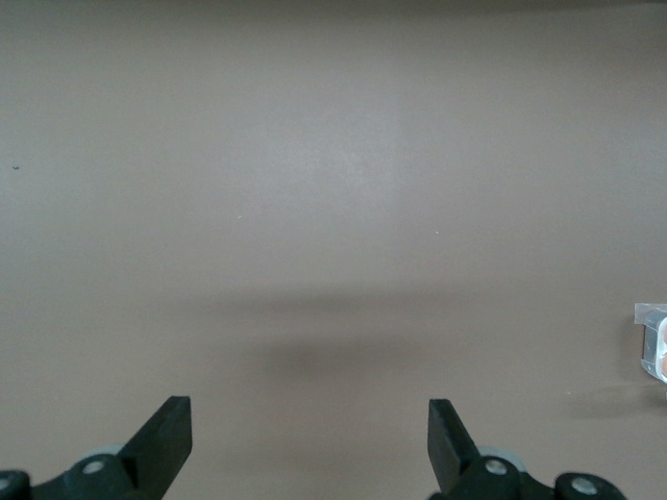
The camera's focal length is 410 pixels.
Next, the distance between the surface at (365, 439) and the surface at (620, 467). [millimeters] ~381 millimeters
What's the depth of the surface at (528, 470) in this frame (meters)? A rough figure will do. Approximately 0.59 meters.
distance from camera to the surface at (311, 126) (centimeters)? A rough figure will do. That's 55 centimeters.
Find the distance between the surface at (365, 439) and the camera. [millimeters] The depth is 588 millimeters.
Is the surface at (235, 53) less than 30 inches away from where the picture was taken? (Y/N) Y
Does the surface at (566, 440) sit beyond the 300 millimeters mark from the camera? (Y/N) Y
